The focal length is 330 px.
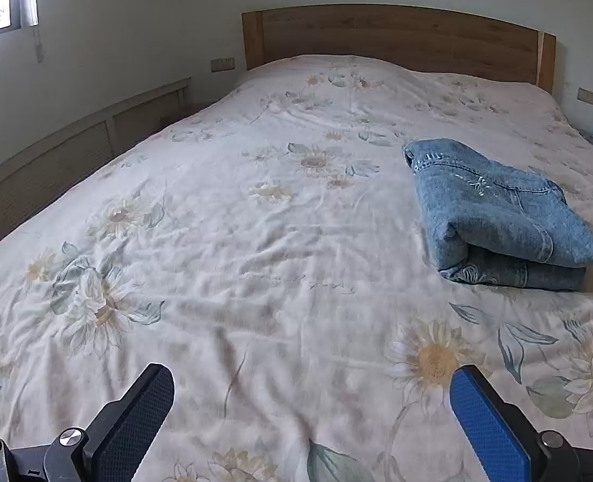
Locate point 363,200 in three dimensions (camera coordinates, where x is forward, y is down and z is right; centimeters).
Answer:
(50.4, -6.3, 10.1)

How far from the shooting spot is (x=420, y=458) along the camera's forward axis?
0.19 meters

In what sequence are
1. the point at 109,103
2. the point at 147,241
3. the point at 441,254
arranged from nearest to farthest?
the point at 441,254
the point at 147,241
the point at 109,103

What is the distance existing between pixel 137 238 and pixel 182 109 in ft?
5.68

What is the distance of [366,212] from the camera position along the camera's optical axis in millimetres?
473

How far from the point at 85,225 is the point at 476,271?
0.62 m

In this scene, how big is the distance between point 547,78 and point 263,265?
2069 mm

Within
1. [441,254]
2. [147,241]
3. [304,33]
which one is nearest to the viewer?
[441,254]

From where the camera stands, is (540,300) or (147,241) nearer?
(540,300)

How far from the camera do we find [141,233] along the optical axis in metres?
0.47

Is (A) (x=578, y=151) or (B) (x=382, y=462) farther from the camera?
(A) (x=578, y=151)

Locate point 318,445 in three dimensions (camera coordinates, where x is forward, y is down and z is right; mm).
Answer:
(210, 148, 15)

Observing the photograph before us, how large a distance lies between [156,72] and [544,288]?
6.870ft

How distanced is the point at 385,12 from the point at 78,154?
5.747 feet

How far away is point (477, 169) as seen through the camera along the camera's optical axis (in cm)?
46.0

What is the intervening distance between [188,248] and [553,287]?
468mm

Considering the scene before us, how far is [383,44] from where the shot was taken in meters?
1.62

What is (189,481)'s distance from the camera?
0.19m

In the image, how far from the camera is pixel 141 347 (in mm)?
302

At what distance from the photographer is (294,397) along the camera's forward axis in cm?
24.8

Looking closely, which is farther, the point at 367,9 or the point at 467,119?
the point at 367,9

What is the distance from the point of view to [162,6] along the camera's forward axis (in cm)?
159.2

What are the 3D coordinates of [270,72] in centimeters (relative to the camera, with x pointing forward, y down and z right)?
(157.2, -87.7, -14.1)
